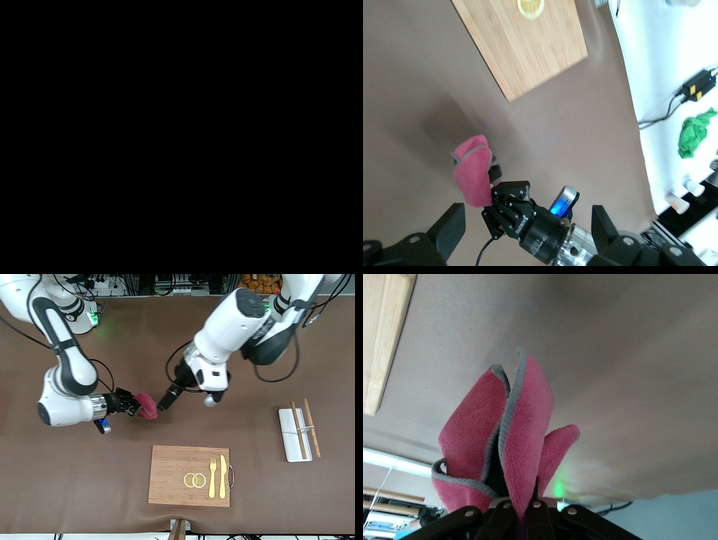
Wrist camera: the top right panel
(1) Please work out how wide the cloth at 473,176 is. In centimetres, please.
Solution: ~7 centimetres
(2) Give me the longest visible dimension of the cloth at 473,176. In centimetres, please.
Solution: ~12 centimetres
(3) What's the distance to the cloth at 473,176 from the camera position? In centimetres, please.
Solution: ~36 centimetres
